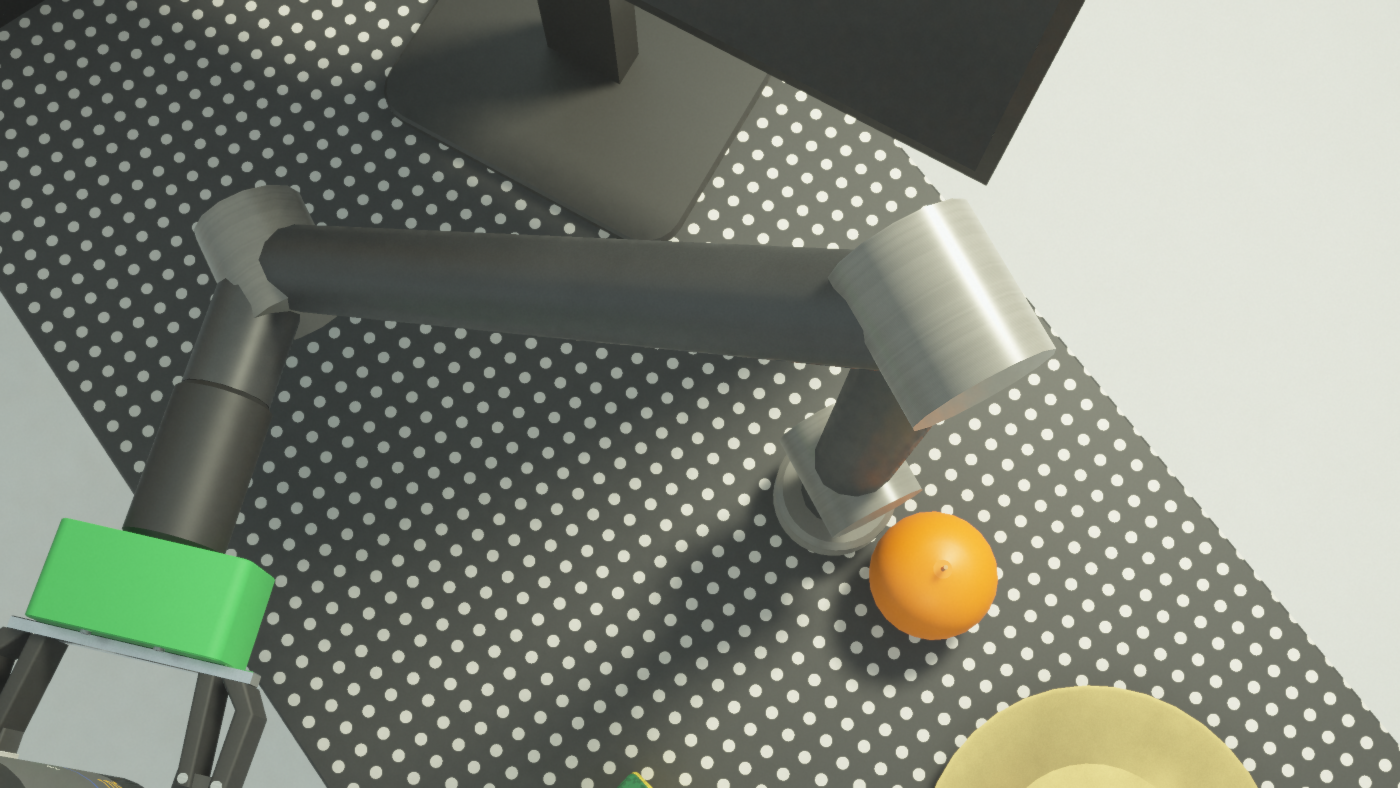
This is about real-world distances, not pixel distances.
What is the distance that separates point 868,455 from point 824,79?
22.4 cm

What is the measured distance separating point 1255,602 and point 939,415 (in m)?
0.47

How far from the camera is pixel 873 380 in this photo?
1.718 ft

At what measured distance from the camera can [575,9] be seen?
847 mm

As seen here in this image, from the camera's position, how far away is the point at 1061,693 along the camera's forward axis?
2.698ft

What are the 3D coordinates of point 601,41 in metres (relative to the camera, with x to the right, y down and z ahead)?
(-0.061, -0.219, 0.870)

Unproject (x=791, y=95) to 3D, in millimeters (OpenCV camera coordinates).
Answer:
(61, -198, 927)

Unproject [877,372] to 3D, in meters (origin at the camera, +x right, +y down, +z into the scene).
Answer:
(0.065, -0.008, 0.512)

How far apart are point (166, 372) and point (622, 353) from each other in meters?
0.29

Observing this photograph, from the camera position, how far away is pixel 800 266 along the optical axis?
19.54 inches

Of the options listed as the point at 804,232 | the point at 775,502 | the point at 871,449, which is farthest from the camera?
the point at 804,232

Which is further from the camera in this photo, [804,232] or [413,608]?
[804,232]

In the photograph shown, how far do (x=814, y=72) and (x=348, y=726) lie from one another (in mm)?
466

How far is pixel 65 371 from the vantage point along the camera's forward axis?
2.900 ft

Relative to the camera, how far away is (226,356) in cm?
65.8

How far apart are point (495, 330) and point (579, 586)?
0.963 feet

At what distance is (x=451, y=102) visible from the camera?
3.002 ft

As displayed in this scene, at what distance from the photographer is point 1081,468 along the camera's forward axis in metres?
0.87

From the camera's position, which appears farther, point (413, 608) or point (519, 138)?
point (519, 138)

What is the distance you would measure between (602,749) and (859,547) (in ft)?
0.64

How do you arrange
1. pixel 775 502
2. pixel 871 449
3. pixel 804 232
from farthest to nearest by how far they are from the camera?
pixel 804 232, pixel 775 502, pixel 871 449

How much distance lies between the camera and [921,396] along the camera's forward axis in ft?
1.51

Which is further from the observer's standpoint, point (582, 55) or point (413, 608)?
point (582, 55)
